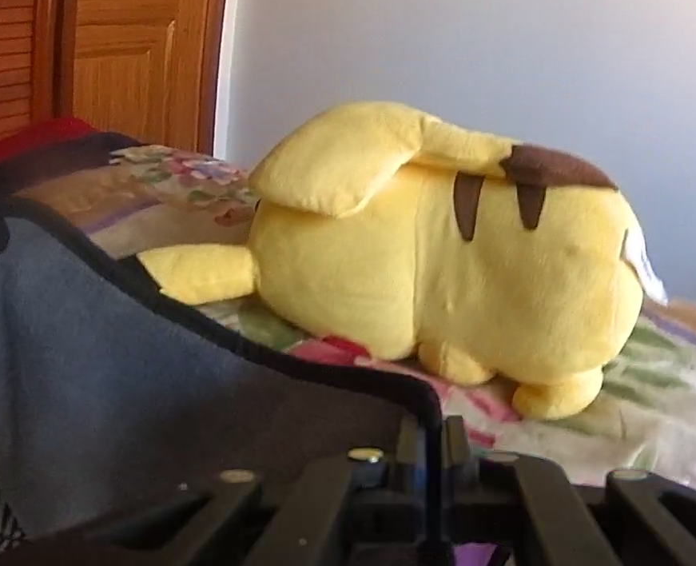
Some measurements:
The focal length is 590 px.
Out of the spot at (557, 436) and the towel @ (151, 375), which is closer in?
The towel @ (151, 375), I think.

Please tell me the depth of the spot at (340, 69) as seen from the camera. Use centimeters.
Its depth is about 168.9cm.

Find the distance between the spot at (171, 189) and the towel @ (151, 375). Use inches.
approx 27.8in

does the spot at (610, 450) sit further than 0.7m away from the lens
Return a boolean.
False

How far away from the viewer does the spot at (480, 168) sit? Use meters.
Approximately 0.509m.

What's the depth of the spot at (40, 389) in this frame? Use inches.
Somewhere near 8.0in.

